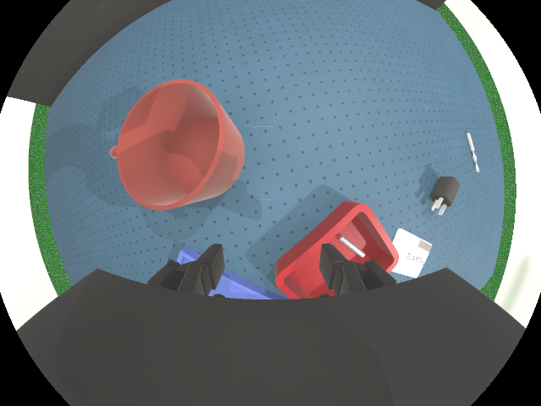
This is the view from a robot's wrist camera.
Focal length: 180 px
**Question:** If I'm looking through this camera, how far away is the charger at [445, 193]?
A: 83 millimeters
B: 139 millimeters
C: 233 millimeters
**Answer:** B

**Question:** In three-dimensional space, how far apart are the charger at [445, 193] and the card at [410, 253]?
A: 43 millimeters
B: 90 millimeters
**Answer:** B

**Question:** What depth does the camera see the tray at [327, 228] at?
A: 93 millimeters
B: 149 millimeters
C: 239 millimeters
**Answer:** B

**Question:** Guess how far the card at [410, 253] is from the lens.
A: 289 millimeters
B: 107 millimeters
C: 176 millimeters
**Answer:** C

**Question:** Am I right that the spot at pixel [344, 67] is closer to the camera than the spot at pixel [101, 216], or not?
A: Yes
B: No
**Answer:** A

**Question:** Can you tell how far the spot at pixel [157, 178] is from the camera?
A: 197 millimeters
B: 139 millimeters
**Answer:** B

